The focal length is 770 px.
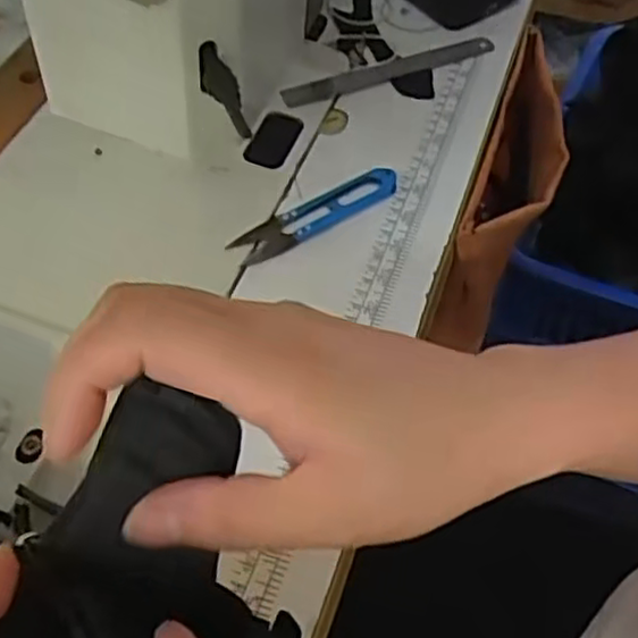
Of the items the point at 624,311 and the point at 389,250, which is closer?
the point at 389,250

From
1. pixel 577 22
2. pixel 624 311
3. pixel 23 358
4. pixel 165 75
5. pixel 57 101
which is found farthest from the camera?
pixel 577 22

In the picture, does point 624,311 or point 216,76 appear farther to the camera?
point 624,311

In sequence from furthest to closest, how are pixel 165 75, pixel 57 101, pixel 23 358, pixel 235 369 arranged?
1. pixel 57 101
2. pixel 165 75
3. pixel 23 358
4. pixel 235 369

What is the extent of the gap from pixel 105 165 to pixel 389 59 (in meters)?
0.223

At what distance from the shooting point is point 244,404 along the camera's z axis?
0.199 meters

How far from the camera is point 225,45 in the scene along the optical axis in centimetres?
44.5

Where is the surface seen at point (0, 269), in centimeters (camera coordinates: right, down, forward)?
(-18.1, -2.8, 44.2)

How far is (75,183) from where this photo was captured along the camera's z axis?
0.488 metres

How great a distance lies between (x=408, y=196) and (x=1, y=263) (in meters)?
0.248

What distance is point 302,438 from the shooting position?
0.666ft

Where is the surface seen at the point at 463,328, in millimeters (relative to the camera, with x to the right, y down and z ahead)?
(103, 7, 547)

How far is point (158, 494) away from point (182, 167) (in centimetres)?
31.7

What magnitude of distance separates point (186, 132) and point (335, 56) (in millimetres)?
155

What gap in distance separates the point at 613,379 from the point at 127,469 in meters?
0.168

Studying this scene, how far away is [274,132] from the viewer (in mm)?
528

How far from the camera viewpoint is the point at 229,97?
0.439 meters

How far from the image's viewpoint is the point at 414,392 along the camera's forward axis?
0.704 feet

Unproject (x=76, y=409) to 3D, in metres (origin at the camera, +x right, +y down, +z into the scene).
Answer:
(-0.060, 0.022, 0.193)

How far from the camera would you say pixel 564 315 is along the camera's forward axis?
0.682 metres

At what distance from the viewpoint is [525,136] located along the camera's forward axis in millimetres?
647

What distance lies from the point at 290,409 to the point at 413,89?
0.401 m

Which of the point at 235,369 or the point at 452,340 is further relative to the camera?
the point at 452,340
